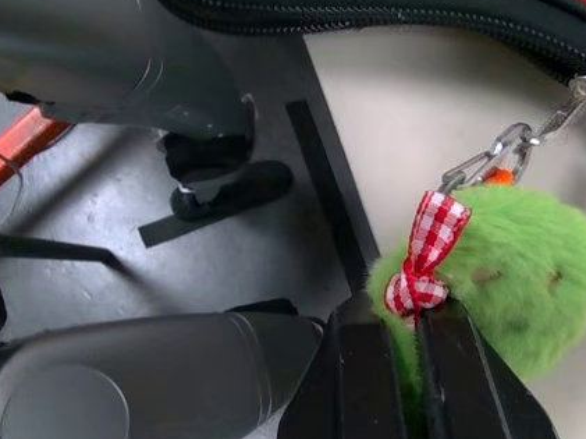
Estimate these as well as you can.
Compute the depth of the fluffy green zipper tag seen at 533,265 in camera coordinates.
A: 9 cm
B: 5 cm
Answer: A
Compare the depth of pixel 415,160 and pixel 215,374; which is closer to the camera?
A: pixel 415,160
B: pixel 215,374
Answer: A
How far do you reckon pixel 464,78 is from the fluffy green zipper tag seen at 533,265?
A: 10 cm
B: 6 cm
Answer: B
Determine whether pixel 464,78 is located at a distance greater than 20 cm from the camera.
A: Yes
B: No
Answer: B
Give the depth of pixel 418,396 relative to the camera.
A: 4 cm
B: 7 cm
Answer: B
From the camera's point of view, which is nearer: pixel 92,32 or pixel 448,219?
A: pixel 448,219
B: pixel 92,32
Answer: A
